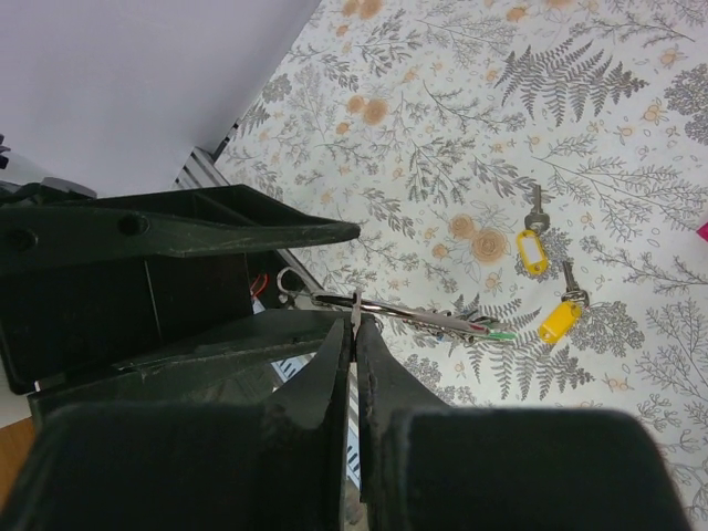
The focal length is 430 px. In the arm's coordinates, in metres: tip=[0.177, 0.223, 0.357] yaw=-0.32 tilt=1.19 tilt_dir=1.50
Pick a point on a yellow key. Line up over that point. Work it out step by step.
Yellow key: pixel (534, 259)
Spot straight below the gripper: (546, 360)
Error right in the picture ≈ 0.000 m
Error up in the picture ≈ 0.103 m
Picture right, in the arm's axes = (cos(yaw), sin(yaw)) = (cos(-0.32), sin(-0.32)) = (0.949, -0.315)
Picture up, in the arm's axes = (-sin(yaw), cos(yaw)) = (0.315, 0.949)
Move = error right × picture right + error up × picture up = 0.000 × (0.949, -0.315) + 0.103 × (0.315, 0.949) = (0.032, 0.098) m
Target = tip + move = (0.177, 0.223) + (0.032, 0.098) = (0.209, 0.321) m
Length of the move = √(0.032² + 0.098²) = 0.103 m
Already lined up (within 0.02 m)? 0.103 ≥ 0.02, so no
